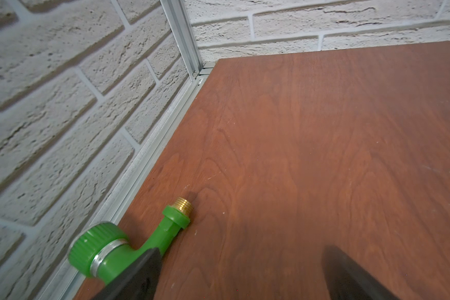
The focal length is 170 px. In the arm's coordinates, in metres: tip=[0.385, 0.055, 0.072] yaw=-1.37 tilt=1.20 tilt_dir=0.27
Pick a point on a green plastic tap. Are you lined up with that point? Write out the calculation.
Green plastic tap: at (102, 254)
Where the gripper would land, going straight down: (256, 272)
Gap right in the image ~ -0.126 m
Gap up in the image ~ 0.011 m
Image right, in the arm's axes = (cos(yaw), sin(yaw)) = (cos(-1.37), sin(-1.37)) = (0.199, -0.980)
Image up, in the arm's axes = (-sin(yaw), cos(yaw)) = (0.980, 0.199)
Move = gap right * image right + gap up * image up = -0.126 * (0.199, -0.980) + 0.011 * (0.980, 0.199) = (-0.014, 0.126) m
Goal = tip + move = (0.385, 0.055) + (-0.014, 0.126) = (0.371, 0.181) m
Length of the move = sqrt((-0.014)**2 + 0.126**2) = 0.127 m
Lined up (within 0.02 m)? 0.127 >= 0.02, so no
